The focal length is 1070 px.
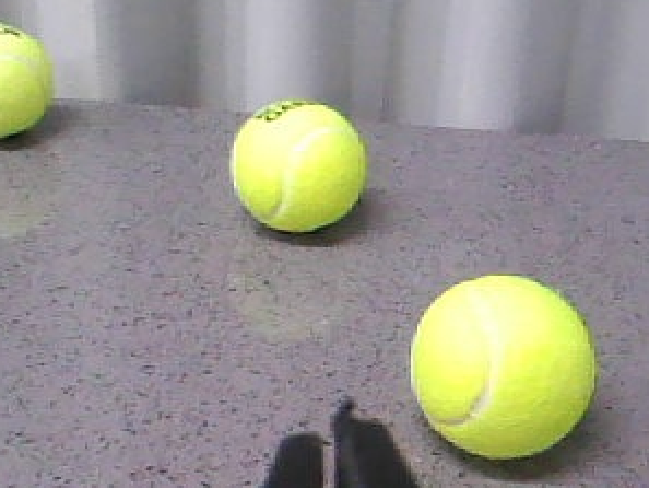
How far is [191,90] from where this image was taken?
2.353ft

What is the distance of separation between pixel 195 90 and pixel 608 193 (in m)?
0.28

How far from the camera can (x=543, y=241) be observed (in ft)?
1.81

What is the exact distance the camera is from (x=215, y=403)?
1.385ft

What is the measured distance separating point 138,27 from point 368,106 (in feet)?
0.51

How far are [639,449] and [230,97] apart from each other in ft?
1.28

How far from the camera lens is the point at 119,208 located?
1.836ft

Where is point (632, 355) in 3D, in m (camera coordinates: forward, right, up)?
(0.467, 0.133, -0.048)

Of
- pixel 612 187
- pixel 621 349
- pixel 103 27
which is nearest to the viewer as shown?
pixel 621 349

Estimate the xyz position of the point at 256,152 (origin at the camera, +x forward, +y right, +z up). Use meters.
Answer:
(0.517, -0.033, 0.044)

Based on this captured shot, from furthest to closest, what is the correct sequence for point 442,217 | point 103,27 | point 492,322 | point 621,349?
point 103,27, point 442,217, point 621,349, point 492,322

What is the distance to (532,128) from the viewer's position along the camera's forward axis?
692mm

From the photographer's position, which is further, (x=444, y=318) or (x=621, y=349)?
(x=621, y=349)

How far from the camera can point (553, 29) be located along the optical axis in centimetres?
66.5

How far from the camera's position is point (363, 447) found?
10.8cm

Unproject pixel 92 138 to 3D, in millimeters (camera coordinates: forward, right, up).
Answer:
(635, -137, 62)

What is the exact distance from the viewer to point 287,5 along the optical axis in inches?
25.79

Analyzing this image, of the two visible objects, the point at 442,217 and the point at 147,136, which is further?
the point at 147,136

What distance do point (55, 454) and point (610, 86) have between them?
1.463 feet

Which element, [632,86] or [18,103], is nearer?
[18,103]

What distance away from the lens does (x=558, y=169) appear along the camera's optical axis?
0.63m

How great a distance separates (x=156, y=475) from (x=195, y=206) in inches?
8.18

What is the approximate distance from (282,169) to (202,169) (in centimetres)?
11.1
